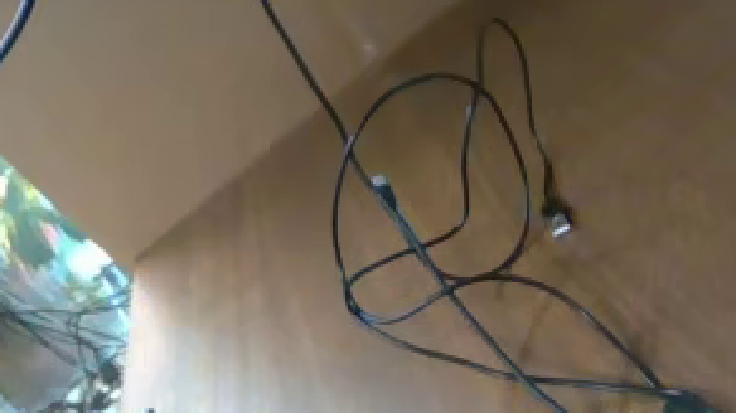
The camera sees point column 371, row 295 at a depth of 62.7 centimetres.
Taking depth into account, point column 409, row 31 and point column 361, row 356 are 46.0 centimetres apart.
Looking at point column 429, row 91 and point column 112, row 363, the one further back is point column 112, row 363.
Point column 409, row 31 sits 92.8 centimetres from the camera.
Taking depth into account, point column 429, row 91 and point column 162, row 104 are 30.7 centimetres apart.
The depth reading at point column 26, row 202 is 240.4 centimetres.
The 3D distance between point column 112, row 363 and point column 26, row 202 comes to 56.7 centimetres.
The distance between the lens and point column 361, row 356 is 58.6 centimetres.
